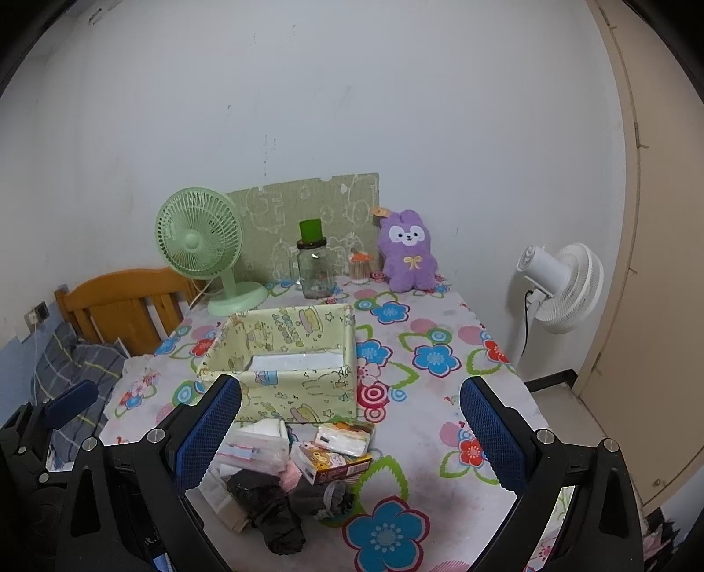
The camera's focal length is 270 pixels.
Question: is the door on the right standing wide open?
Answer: No, it looks shut.

Question: How far does the point at <321, 495> lie from the point of view of this shot? Answer in a sentence.
Answer: The distance between the lens and the point at <321, 495> is 20.8 cm.

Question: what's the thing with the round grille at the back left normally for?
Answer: Blowing air to cool people

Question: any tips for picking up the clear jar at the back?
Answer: Grip gently, keep upright, it may break

Question: Is the point at <440, 317> farther from the camera than the point at <339, 469>?
Answer: yes

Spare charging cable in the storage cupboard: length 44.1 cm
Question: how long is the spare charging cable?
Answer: The spare charging cable is 44.1 cm long.

